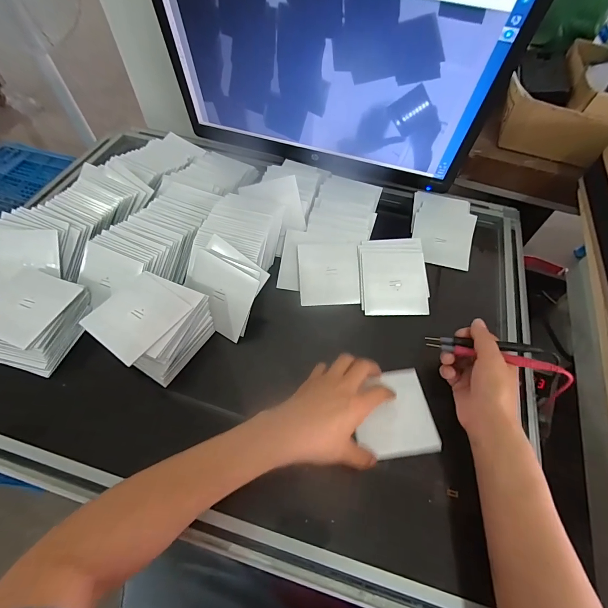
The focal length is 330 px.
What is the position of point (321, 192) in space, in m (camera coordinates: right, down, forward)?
(0.028, -0.183, 0.542)

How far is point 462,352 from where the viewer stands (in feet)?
1.21

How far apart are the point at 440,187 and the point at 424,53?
0.21 m

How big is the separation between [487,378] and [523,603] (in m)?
0.17

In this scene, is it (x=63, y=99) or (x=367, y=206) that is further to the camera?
(x=63, y=99)

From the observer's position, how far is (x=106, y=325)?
1.189ft

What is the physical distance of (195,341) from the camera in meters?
0.41

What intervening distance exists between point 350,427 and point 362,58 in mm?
461

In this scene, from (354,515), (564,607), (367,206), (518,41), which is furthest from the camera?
(354,515)

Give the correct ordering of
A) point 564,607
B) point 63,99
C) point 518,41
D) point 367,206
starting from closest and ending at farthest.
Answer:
point 564,607, point 518,41, point 367,206, point 63,99

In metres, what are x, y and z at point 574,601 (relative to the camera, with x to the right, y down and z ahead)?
(0.195, 0.214, 0.238)

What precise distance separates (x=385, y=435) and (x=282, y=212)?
327 millimetres

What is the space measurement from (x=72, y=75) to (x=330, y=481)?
4.454 ft

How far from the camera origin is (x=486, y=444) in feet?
1.03

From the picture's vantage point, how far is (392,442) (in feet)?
1.18

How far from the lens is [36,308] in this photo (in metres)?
0.39

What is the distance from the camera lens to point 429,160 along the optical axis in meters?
0.53

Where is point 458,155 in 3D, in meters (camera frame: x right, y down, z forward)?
(0.238, -0.227, 0.509)

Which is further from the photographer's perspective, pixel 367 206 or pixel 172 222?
pixel 367 206

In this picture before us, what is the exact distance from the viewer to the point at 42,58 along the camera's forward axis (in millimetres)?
947

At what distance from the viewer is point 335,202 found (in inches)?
20.72

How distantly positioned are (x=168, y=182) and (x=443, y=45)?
1.390ft

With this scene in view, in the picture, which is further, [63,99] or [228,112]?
[63,99]
